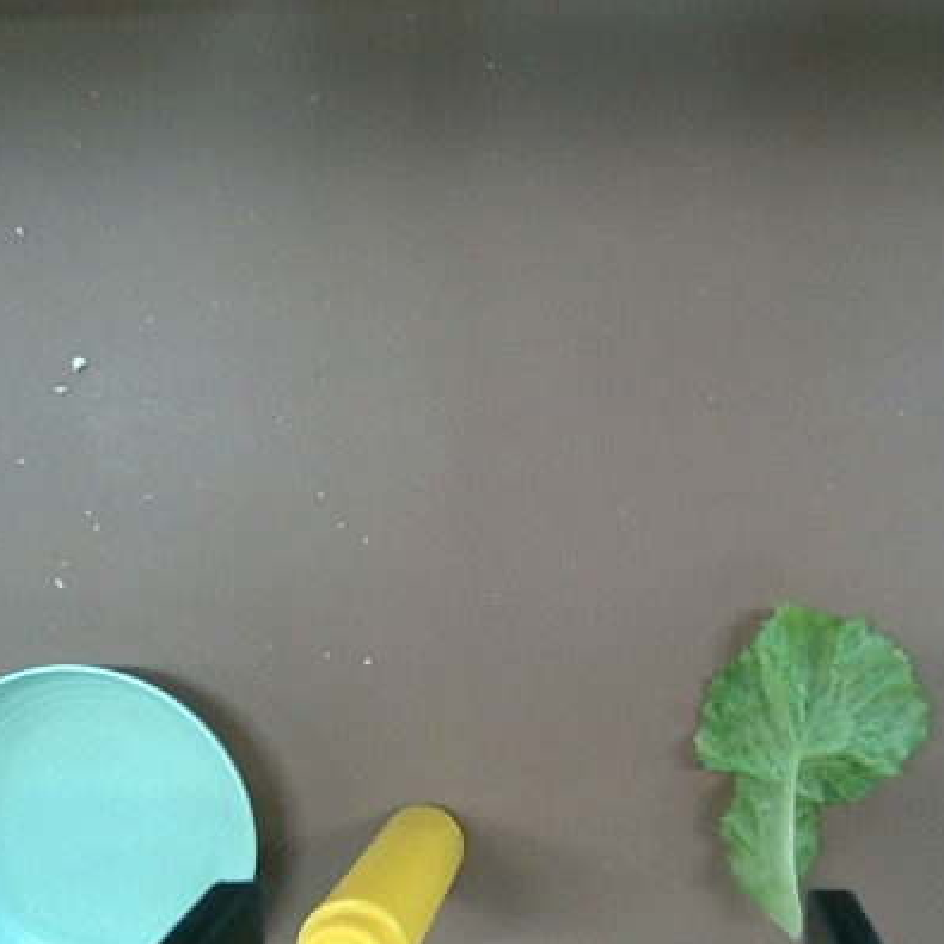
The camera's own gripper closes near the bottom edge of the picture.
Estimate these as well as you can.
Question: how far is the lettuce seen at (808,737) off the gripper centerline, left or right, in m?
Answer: It's 0.123 m right.

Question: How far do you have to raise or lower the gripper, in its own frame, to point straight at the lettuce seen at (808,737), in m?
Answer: Go 0.066 m down.

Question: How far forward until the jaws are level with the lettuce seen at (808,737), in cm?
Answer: 32.3 cm more.

